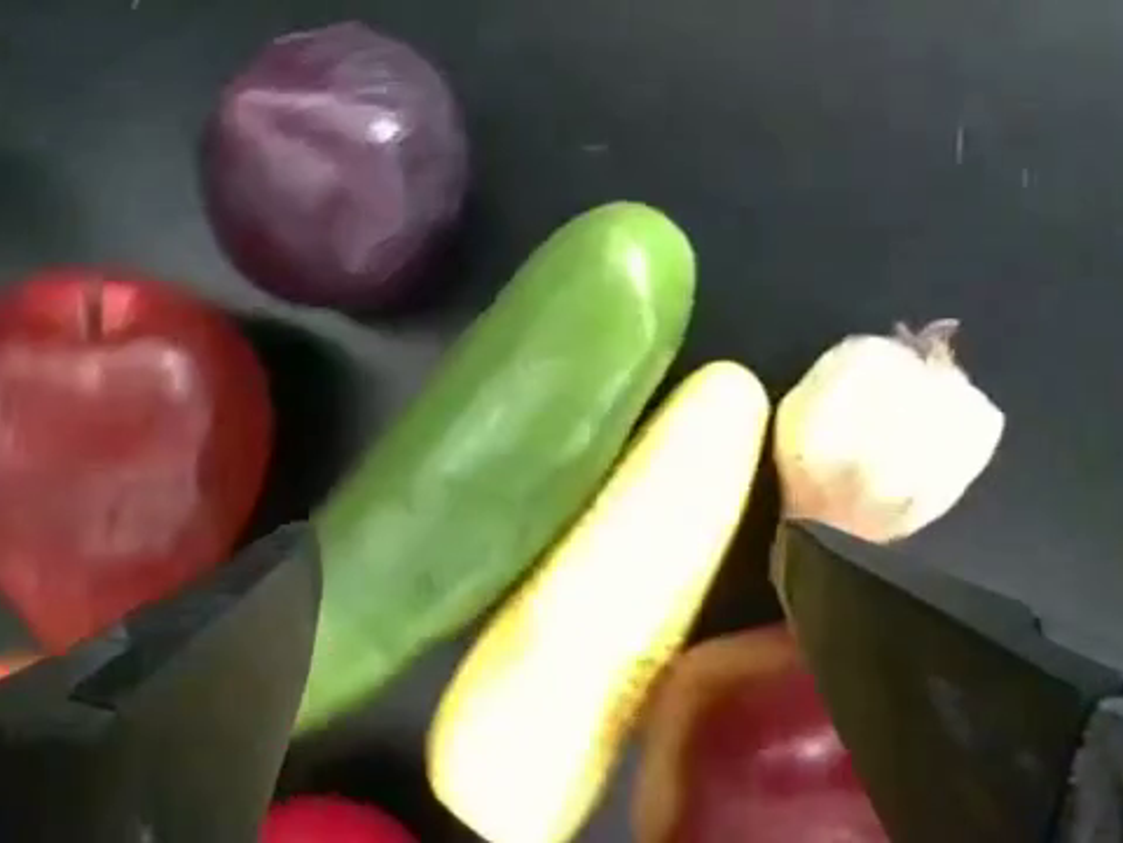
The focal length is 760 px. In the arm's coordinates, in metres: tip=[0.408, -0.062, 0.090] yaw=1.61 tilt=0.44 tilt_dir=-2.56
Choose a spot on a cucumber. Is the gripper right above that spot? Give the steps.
Cucumber: at (473, 478)
Going straight down, the gripper lands at: (600, 509)
Gap right in the image ≈ -0.028 m
Gap up in the image ≈ 0.007 m
Image right, in the arm's axes = (cos(yaw), sin(yaw)) = (cos(1.61), sin(1.61)) = (-0.039, 0.999)
Image up, in the arm's axes = (-sin(yaw), cos(yaw)) = (-0.999, -0.039)
Move = gap right × image right + gap up × image up = -0.028 × (-0.039, 0.999) + 0.007 × (-0.999, -0.039) = (-0.006, -0.028) m
Goal = tip + move = (0.408, -0.062) + (-0.006, -0.028) = (0.402, -0.090) m
Distance to move = √((-0.006)² + (-0.028)²) = 0.029 m
Lined up (within 0.02 m)? 0.029 ≥ 0.02, so no
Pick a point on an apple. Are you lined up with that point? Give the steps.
Apple: at (94, 408)
Going straight down, the gripper lands at: (600, 509)
Gap right in the image ≈ -0.101 m
Gap up in the image ≈ 0.022 m
Image right, in the arm's axes = (cos(yaw), sin(yaw)) = (cos(1.61), sin(1.61)) = (-0.039, 0.999)
Image up, in the arm's axes = (-sin(yaw), cos(yaw)) = (-0.999, -0.039)
Move = gap right × image right + gap up × image up = -0.101 × (-0.039, 0.999) + 0.022 × (-0.999, -0.039) = (-0.018, -0.102) m
Goal = tip + move = (0.408, -0.062) + (-0.018, -0.102) = (0.390, -0.164) m
Distance to move = √((-0.018)² + (-0.102)²) = 0.104 m
Lined up (within 0.02 m)? 0.104 ≥ 0.02, so no
